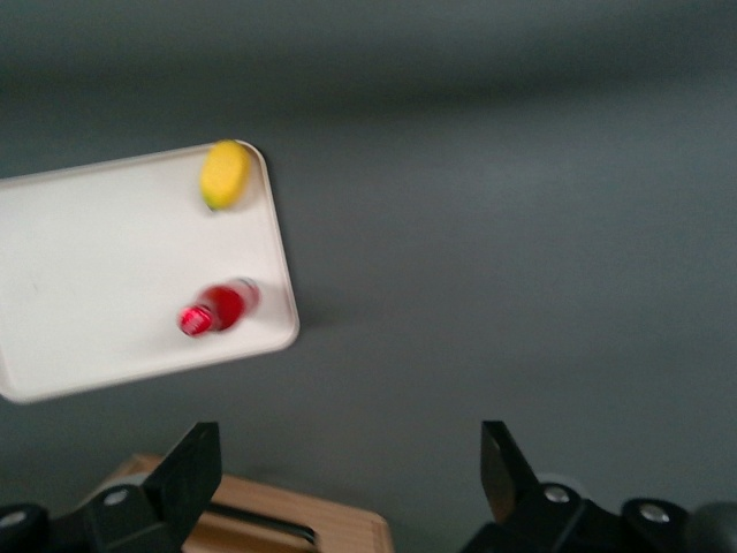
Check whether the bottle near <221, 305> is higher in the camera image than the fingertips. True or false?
True
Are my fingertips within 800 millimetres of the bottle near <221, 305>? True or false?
True
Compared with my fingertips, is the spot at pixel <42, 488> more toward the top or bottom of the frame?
Bottom
